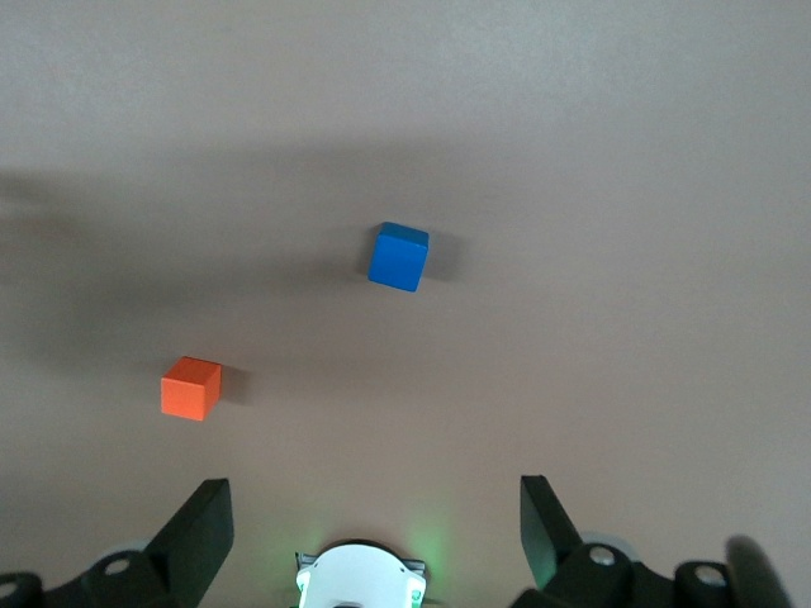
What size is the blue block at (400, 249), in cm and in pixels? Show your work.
Real size ≈ 6.4 cm
Edge pixels: (391, 287), (407, 226)
Size in the image = sqrt((407 - 391)^2 + (287 - 226)^2) = 63 px
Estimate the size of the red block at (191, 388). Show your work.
Real size ≈ 6.6 cm
Edge pixels: (161, 382), (219, 394)
Size in the image = sqrt((219 - 161)^2 + (394 - 382)^2) = 59 px
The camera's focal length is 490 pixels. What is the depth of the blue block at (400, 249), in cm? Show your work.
Depth = focal length * real size / size in the image = 490 * 6.4 / 63 = 49.8 cm
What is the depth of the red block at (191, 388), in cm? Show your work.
Depth = focal length * real size / size in the image = 490 * 6.6 / 59 = 54.8 cm
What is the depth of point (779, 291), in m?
0.511
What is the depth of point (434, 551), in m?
0.695
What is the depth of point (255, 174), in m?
0.497
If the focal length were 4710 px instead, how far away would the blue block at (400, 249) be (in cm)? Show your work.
Depth = focal length * real size / size in the image = 4710 * 6.4 / 63 = 478.5 cm
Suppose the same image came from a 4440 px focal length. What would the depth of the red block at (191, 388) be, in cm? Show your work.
Depth = focal length * real size / size in the image = 4440 * 6.6 / 59 = 496.7 cm
